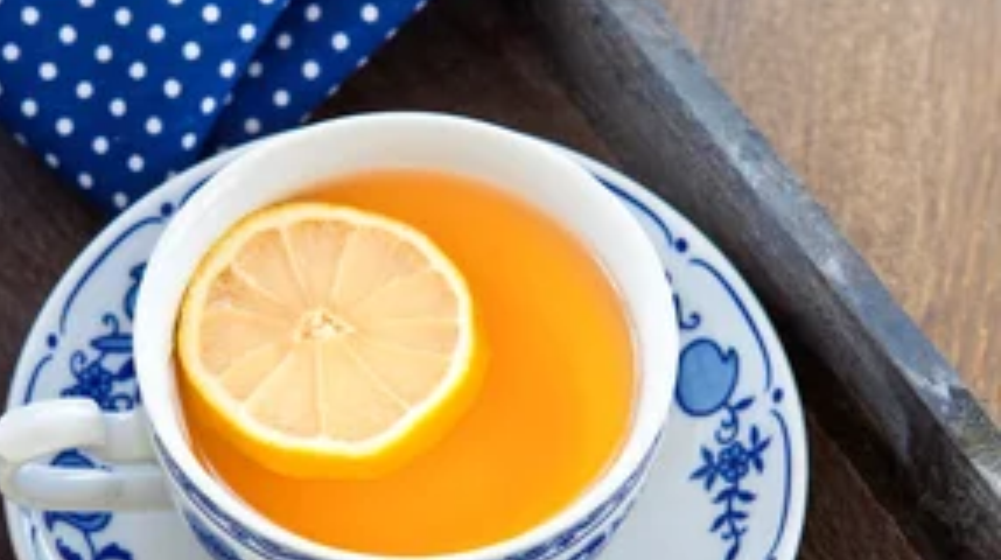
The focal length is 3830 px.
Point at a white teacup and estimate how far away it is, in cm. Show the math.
Position in the image: (264, 544)
Opposite edges: (5, 495), (670, 292)
Size in the image = sqrt((670 - 5)^2 + (495 - 292)^2) = 695 px
Real size: about 12.7 cm
Depth = focal length * real size / size in the image = 3830 * 12.7 / 695 = 70.0 cm
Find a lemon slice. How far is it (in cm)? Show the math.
Position in the image: (330, 341)
Opposite edges: (183, 302), (477, 376)
Size in the image = sqrt((477 - 183)^2 + (376 - 302)^2) = 303 px
Real size: about 5.6 cm
Depth = focal length * real size / size in the image = 3830 * 5.6 / 303 = 70.8 cm
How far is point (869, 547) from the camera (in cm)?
73.4
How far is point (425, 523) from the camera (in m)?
0.699
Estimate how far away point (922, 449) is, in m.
0.720
